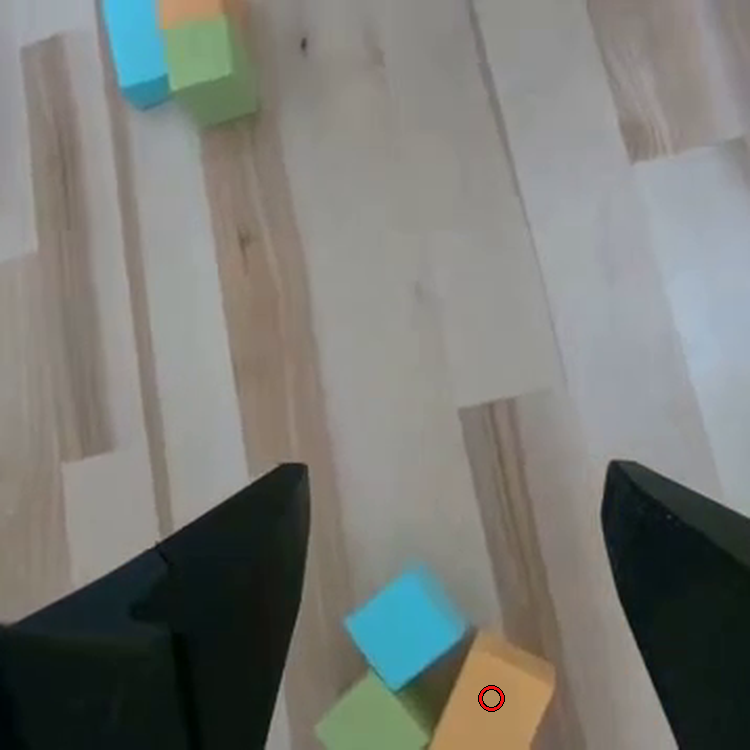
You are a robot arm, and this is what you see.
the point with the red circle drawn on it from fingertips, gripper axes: 0.021 m to the right, 0.122 m down and 0.075 m forward.
